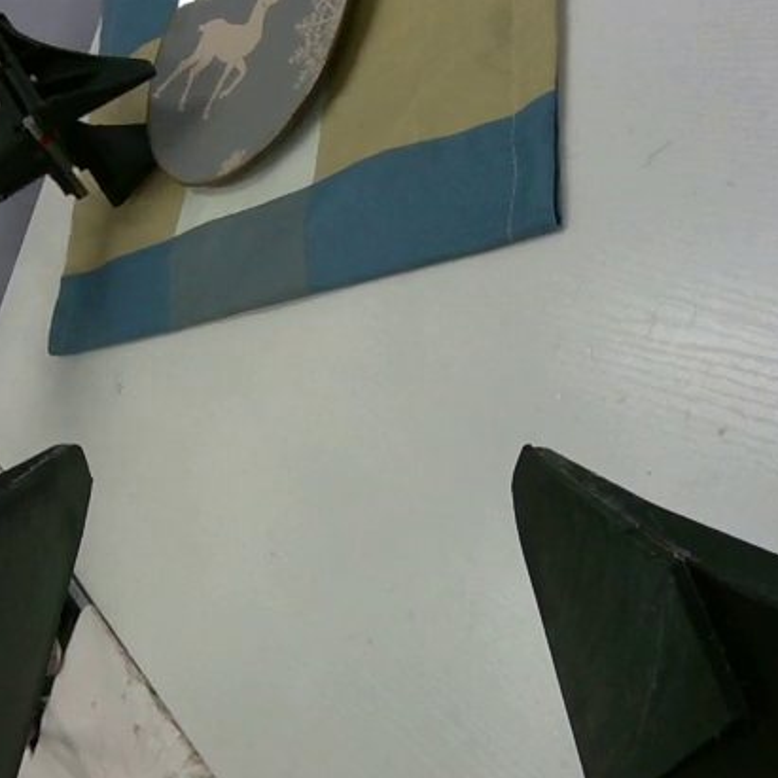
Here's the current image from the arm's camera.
Tell me the distance from the viewpoint to the plate at pixel (256, 35).
(A) 27.9 centimetres
(B) 50.6 centimetres
Answer: B
The plate at pixel (256, 35) — left of the gripper or not?
(A) Yes
(B) No
Answer: A
